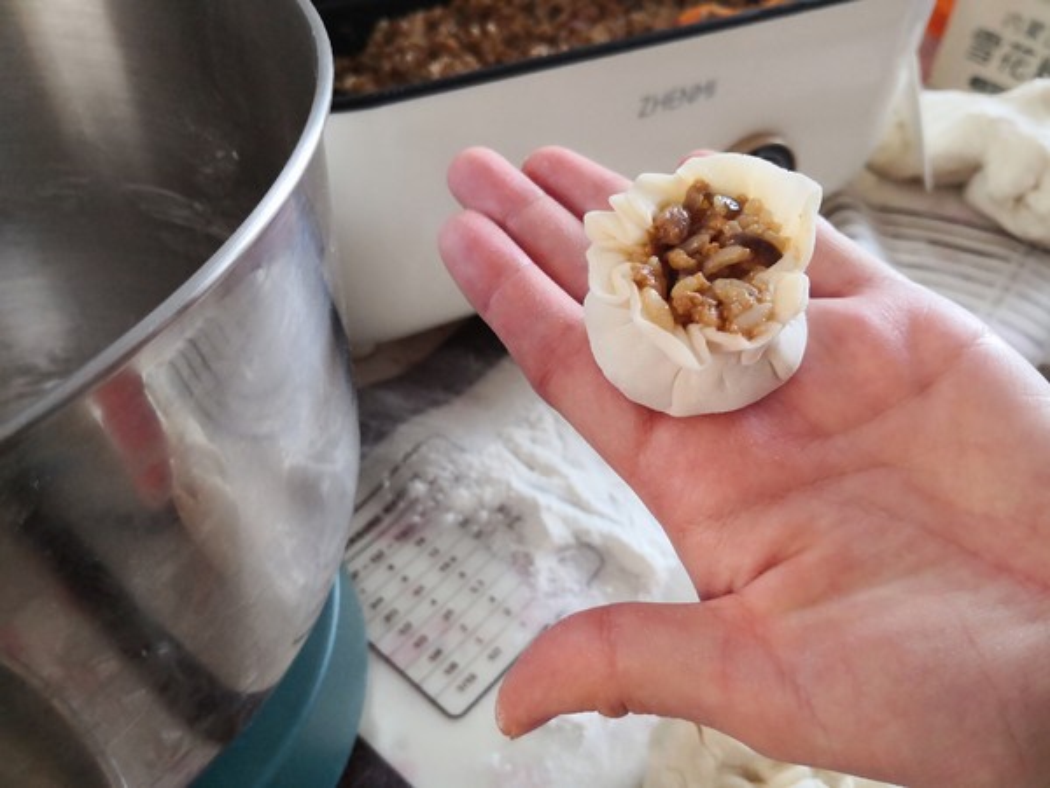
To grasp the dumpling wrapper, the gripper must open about 4.7 centimetres.
